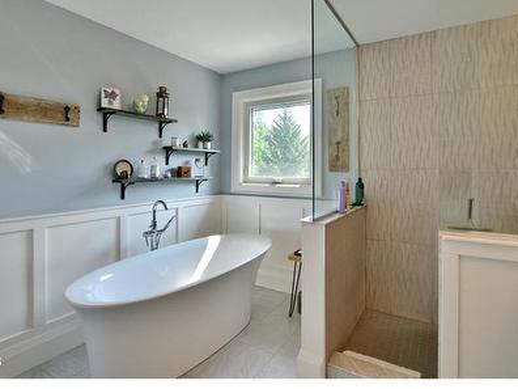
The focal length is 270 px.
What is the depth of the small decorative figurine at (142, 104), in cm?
232.8
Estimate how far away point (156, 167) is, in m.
2.439
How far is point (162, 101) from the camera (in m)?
2.498
